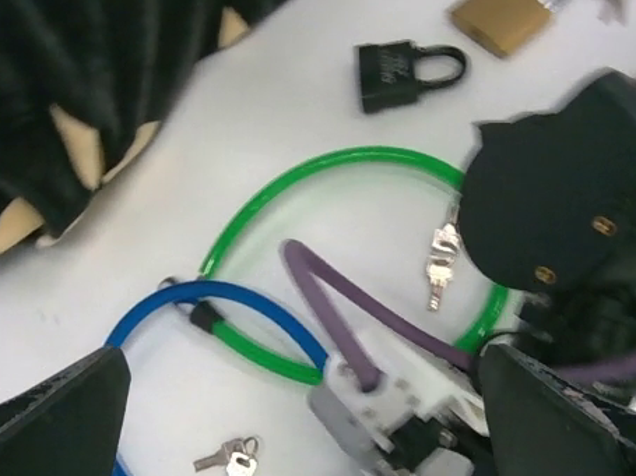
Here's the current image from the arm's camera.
**Question:** How far does the black padlock at column 392, row 84 extend at its longest?
**Answer:** 3.3 inches

**Question:** What's the 3D distance the small brass padlock at column 498, row 14 to the thin key at column 243, row 464?
**Answer:** 15.5 inches

